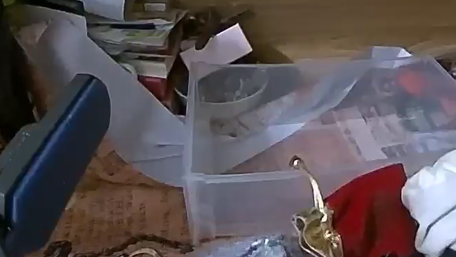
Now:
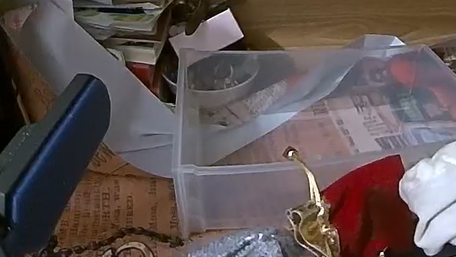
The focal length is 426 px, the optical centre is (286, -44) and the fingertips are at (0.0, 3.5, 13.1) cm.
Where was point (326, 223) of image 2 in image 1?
[329, 228]
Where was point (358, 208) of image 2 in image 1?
[361, 214]
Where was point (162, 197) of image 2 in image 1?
[174, 205]
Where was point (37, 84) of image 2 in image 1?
[52, 96]
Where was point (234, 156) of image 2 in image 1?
[244, 165]
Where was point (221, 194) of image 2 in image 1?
[231, 201]
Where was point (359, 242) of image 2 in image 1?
[363, 247]
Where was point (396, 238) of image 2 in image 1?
[399, 243]
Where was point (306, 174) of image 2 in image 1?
[310, 182]
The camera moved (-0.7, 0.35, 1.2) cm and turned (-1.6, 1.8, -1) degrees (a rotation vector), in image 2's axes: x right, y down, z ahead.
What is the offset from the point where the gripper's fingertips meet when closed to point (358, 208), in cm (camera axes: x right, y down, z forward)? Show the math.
In image 1: (361, 214)
Lens distortion: significant, but it mostly cancels in the depth
Corrected for the turn = (361, 214) rotated by (1.6, -1.8, 1) degrees = (342, 198)
Parallax in x = 342 - 358 = -16 px
Pixels from centre = 342 - 286 = 56 px
Depth = (focal length * move right - pixels from centre * move ahead) / parallax = (426 * (-0.7) - 56 * 1.2) / (-16) = (-298.2 - 67.2) / (-16) = -365.4 / (-16) = 22.8 cm
Right of the camera: about 4.5 cm
Down from the camera: about 15.6 cm
Offset = (right, down, depth) - fingertips = (4.5, 15.6, 22.8) - (0.0, 3.5, 13.1) = (4.5, 12.1, 9.7) cm
Between the fingers? no
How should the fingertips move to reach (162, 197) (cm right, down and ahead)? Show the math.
In image 1: (174, 205)
Lens distortion: too large to triangulate
Estimated depth: about 29.5 cm
Right of the camera: about -10.0 cm
Down from the camera: about 19.5 cm
Offset = (right, down, depth) - fingertips = (-10.0, 19.5, 29.5) - (0.0, 3.5, 13.1) = (-10.0, 16.0, 16.4) cm
Between the fingers? no
